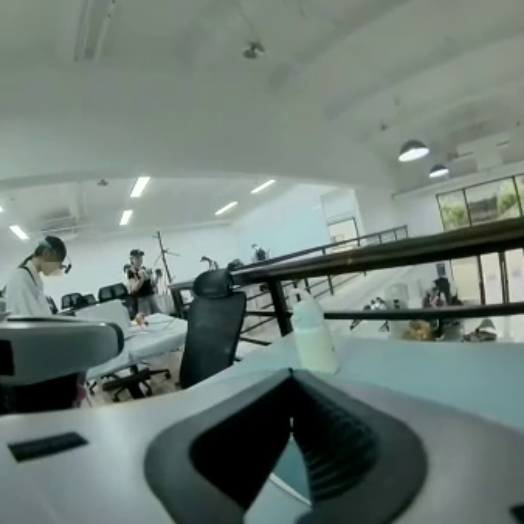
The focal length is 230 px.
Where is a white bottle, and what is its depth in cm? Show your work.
Location: (312, 338)
Endpoints: (292, 337), (328, 326)
Size in pixels = sqrt((328 - 292)^2 + (337 - 326)^2) = 38 px
Real size: about 8.6 cm
Distance = focal length * real size / size in pixels = 230 * 8.6 / 38 = 52.1 cm
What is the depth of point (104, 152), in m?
1.658
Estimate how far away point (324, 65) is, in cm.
287.7
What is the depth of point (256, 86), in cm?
298.2
